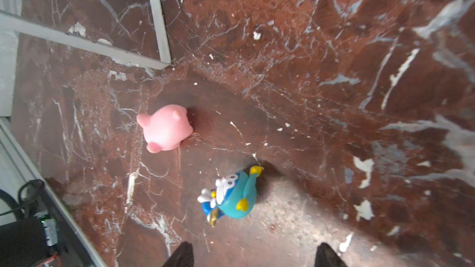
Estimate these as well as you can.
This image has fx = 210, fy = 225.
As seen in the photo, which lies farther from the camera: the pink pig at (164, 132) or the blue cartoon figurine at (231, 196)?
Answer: pink pig
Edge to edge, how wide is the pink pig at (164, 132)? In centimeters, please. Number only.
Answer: 4.1
